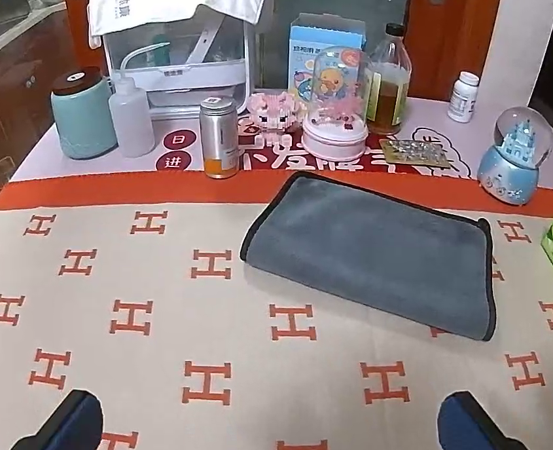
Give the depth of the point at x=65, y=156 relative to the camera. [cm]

About 64.5 cm

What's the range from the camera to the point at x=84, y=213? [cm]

About 53.6 cm

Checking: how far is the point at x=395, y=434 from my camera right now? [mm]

About 327 mm

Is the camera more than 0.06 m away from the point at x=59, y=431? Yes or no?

Yes

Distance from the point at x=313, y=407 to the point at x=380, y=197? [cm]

About 31.0 cm

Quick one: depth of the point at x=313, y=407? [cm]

About 34.8 cm

